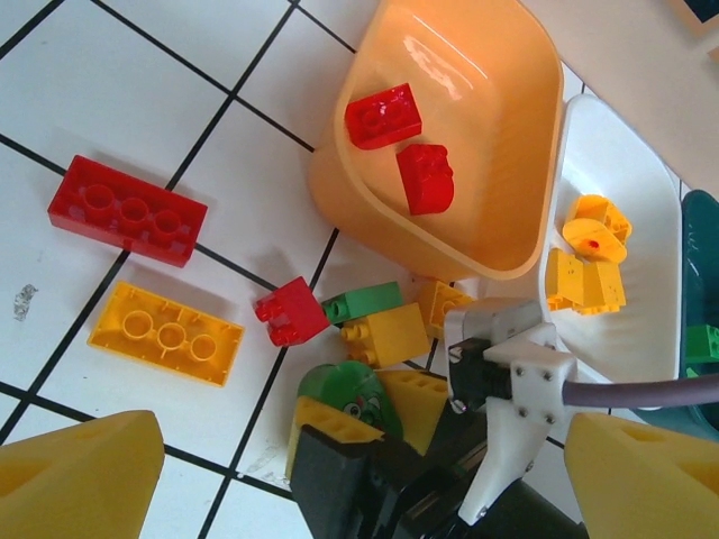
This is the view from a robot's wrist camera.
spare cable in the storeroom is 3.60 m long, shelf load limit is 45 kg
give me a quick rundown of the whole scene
Red, yellow and green toy bricks are spread on a white surface with dark grid lines, with orange, white and teal bins toward the right. The orange bin has red bricks, the white one has yellow pieces and the teal one has green. A second gripper with yellow fingers is at the lower middle by a round green piece with an eye on it.

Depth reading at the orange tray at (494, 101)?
Around 16 inches

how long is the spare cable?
3.60 m

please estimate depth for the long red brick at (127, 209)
Around 8 inches

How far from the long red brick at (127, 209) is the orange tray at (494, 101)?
Around 13 inches

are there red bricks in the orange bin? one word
Yes

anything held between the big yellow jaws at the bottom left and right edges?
No, those jaws are wide apart and not gripping anything.

